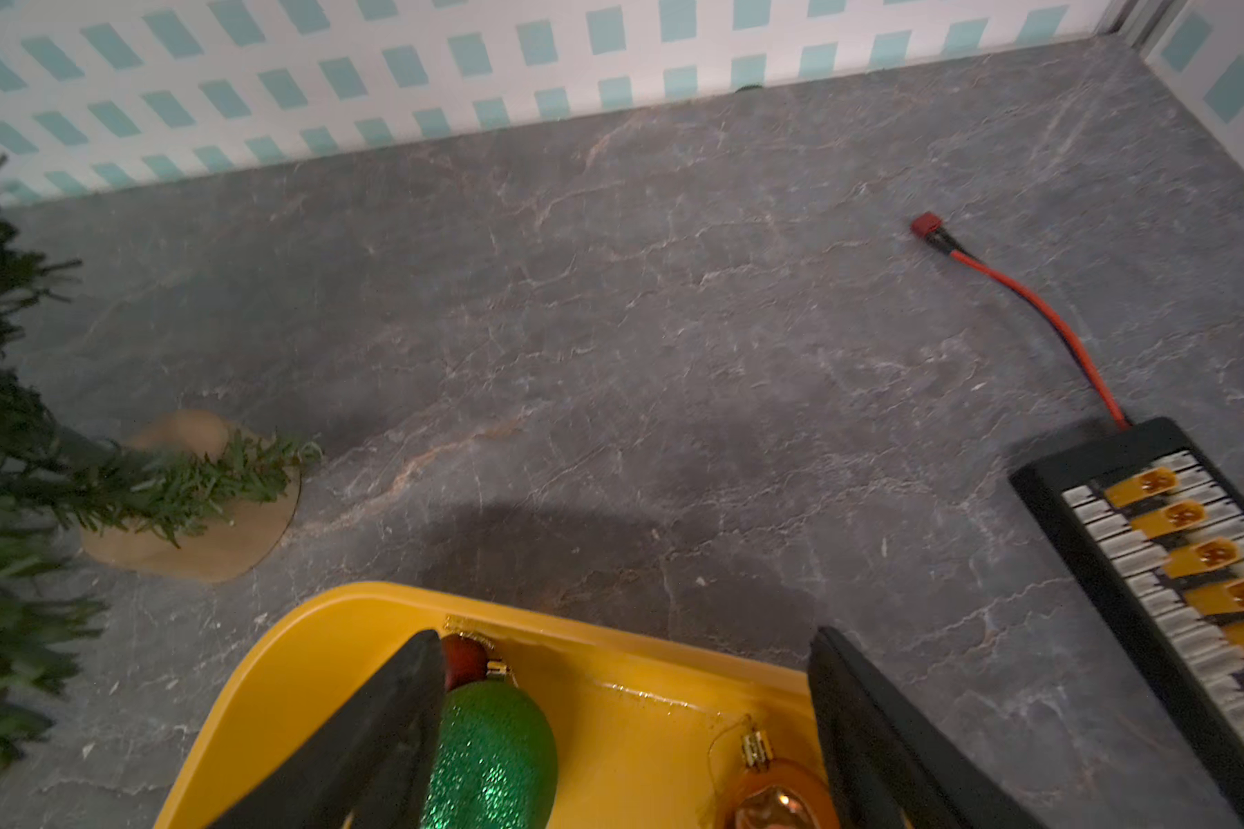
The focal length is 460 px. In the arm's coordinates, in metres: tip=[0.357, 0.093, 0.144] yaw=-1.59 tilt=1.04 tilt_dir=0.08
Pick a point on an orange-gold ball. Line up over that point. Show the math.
Orange-gold ball: at (769, 801)
Spot straight below the gripper: (687, 694)
Gap right in the image ≈ 0.027 m
Gap up in the image ≈ -0.029 m
Image right, in the arm's axes = (cos(yaw), sin(yaw)) = (cos(-1.59), sin(-1.59)) = (-0.019, -1.000)
Image up, in the arm's axes = (-sin(yaw), cos(yaw)) = (1.000, -0.019)
Move = gap right × image right + gap up × image up = 0.027 × (-0.019, -1.000) + (-0.029) × (1.000, -0.019) = (-0.030, -0.026) m
New position = tip + move = (0.357, 0.093) + (-0.030, -0.026) = (0.327, 0.067) m
Length of the move = √((-0.030)² + (-0.026)²) = 0.040 m
Lined up before moving (within 0.02 m)? 0.040 ≥ 0.02, so no
